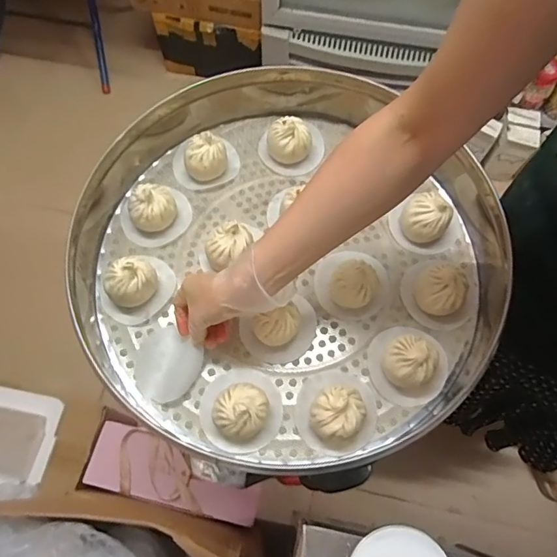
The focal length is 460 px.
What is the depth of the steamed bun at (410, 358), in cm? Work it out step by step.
Opposite edges: (381, 361), (438, 361)
Actual size: about 6.6 cm
Size in the image = 438 - 381 = 57 px
Depth = focal length * actual size / size in the image = 460 * 6.6 / 57 = 53.3 cm
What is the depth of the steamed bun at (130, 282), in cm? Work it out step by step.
Opposite edges: (102, 282), (158, 282)
Actual size: about 6.8 cm
Size in the image = 158 - 102 = 56 px
Depth = focal length * actual size / size in the image = 460 * 6.8 / 56 = 55.9 cm
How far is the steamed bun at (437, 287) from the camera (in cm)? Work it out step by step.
Opposite edges: (413, 288), (468, 288)
Actual size: about 6.8 cm
Size in the image = 468 - 413 = 55 px
Depth = focal length * actual size / size in the image = 460 * 6.8 / 55 = 56.9 cm
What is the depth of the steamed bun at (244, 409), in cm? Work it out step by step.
Opposite edges: (240, 382), (240, 442)
Actual size: about 6.8 cm
Size in the image = 442 - 382 = 60 px
Depth = focal length * actual size / size in the image = 460 * 6.8 / 60 = 52.1 cm
